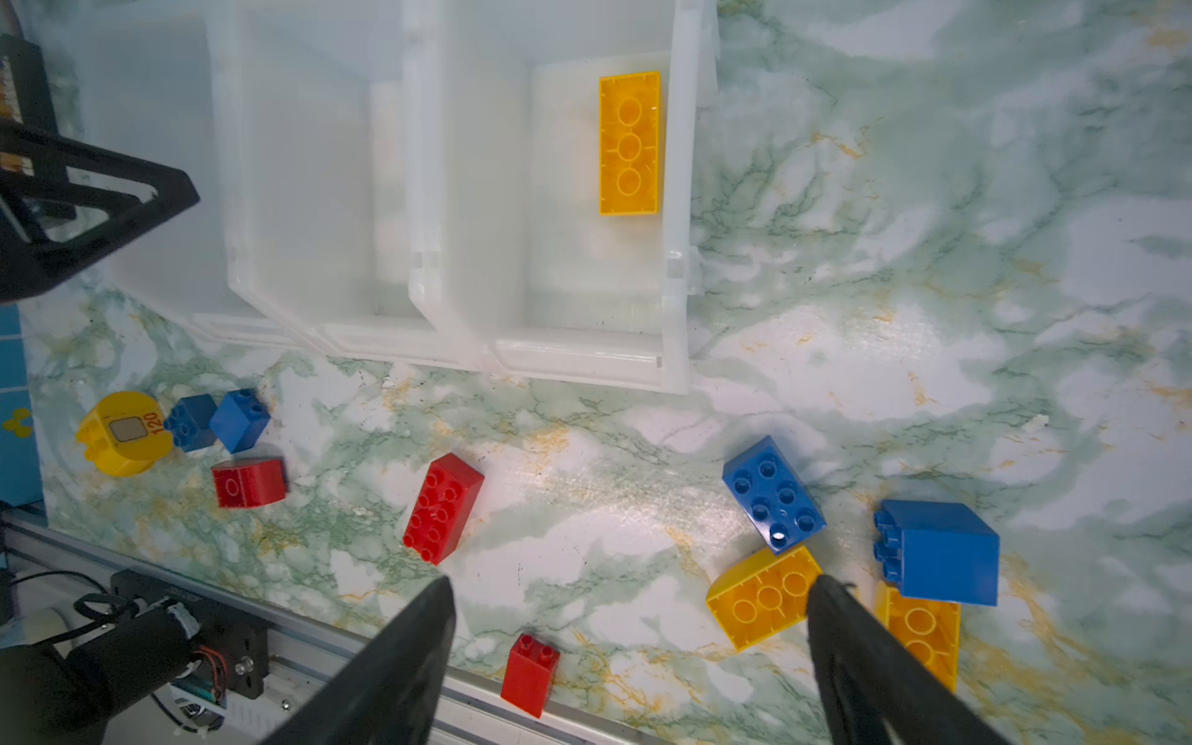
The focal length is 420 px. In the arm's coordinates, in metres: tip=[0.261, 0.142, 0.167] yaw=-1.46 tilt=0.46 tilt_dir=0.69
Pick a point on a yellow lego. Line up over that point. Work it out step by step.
Yellow lego: pixel (759, 593)
Where the gripper would land: (694, 429)
Error right in the image ≈ 0.038 m
Error up in the image ≈ -0.078 m
Image right, in the arm's axes = (cos(yaw), sin(yaw)) = (cos(-1.46), sin(-1.46)) = (0.111, -0.994)
Image up, in the arm's axes = (-sin(yaw), cos(yaw)) = (0.994, 0.111)
Move = error right × image right + error up × image up = 0.038 × (0.111, -0.994) + (-0.078) × (0.994, 0.111) = (-0.073, -0.046) m
Goal = tip + move = (0.261, 0.142) + (-0.073, -0.046) = (0.188, 0.096) m
Length of the move = √((-0.073)² + (-0.046)²) = 0.086 m
Lined up already (within 0.02 m)? 0.086 ≥ 0.02, so no
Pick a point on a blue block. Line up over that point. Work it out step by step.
Blue block: pixel (937, 549)
Where the gripper would land: (694, 429)
Error right in the image ≈ 0.113 m
Error up in the image ≈ -0.038 m
Image right, in the arm's axes = (cos(yaw), sin(yaw)) = (cos(-1.46), sin(-1.46)) = (0.111, -0.994)
Image up, in the arm's axes = (-sin(yaw), cos(yaw)) = (0.994, 0.111)
Move = error right × image right + error up × image up = 0.113 × (0.111, -0.994) + (-0.038) × (0.994, 0.111) = (-0.025, -0.117) m
Goal = tip + move = (0.261, 0.142) + (-0.025, -0.117) = (0.236, 0.025) m
Length of the move = √((-0.025)² + (-0.117)²) = 0.120 m
Lined up already (within 0.02 m)? 0.120 ≥ 0.02, so no
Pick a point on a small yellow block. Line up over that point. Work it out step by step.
Small yellow block: pixel (921, 622)
Where the gripper would land: (694, 429)
Error right in the image ≈ 0.112 m
Error up in the image ≈ -0.079 m
Image right, in the arm's axes = (cos(yaw), sin(yaw)) = (cos(-1.46), sin(-1.46)) = (0.111, -0.994)
Image up, in the arm's axes = (-sin(yaw), cos(yaw)) = (0.994, 0.111)
Move = error right × image right + error up × image up = 0.112 × (0.111, -0.994) + (-0.079) × (0.994, 0.111) = (-0.066, -0.120) m
Goal = tip + move = (0.261, 0.142) + (-0.066, -0.120) = (0.195, 0.022) m
Length of the move = √((-0.066)² + (-0.120)²) = 0.137 m
Lined up already (within 0.02 m)? 0.137 ≥ 0.02, so no
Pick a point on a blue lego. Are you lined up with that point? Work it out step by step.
Blue lego: pixel (242, 417)
Where the gripper would land: (694, 429)
Error right in the image ≈ -0.356 m
Error up in the image ≈ -0.009 m (measured parallel to the ground, though from here the point appears above the landing spot)
Image right, in the arm's axes = (cos(yaw), sin(yaw)) = (cos(-1.46), sin(-1.46)) = (0.111, -0.994)
Image up, in the arm's axes = (-sin(yaw), cos(yaw)) = (0.994, 0.111)
Move = error right × image right + error up × image up = -0.356 × (0.111, -0.994) + (-0.009) × (0.994, 0.111) = (-0.048, 0.353) m
Goal = tip + move = (0.261, 0.142) + (-0.048, 0.353) = (0.213, 0.495) m
Length of the move = √((-0.048)² + 0.353²) = 0.356 m
Lined up (within 0.02 m)? 0.356 ≥ 0.02, so no
